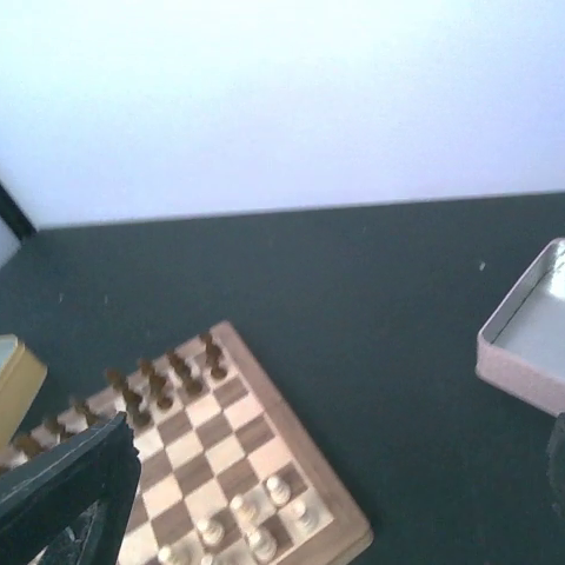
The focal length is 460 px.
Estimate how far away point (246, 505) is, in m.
0.367
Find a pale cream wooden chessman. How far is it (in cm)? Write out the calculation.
Position in the image: (211, 530)
Edges: (199, 520), (220, 541)
Apparent span = sqrt((220 - 199)^2 + (541 - 520)^2) = 30 px
Real span: about 2.4 cm
Depth = focal length * real span / apparent span = 460 * 2.4 / 30 = 36.8 cm
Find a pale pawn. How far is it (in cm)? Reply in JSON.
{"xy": [260, 542], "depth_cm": 34.1}
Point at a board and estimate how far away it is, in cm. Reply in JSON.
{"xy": [208, 450], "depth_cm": 41.6}
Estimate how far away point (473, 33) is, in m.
0.541
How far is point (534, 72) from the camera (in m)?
0.558
